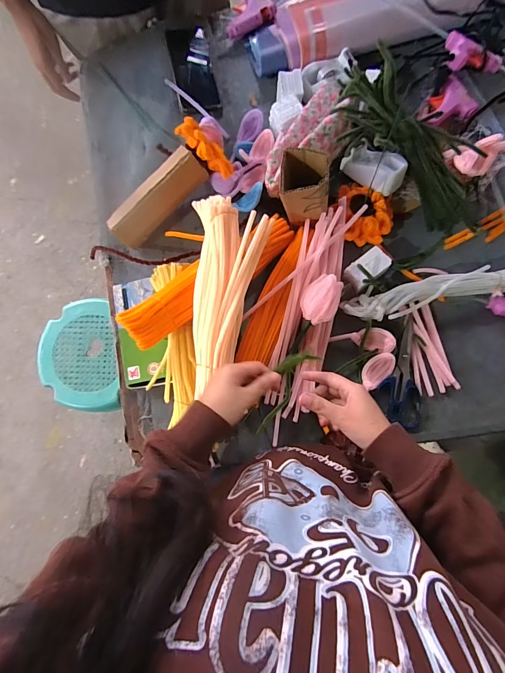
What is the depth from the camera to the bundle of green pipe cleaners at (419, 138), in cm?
53.0
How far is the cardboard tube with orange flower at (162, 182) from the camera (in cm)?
56.4
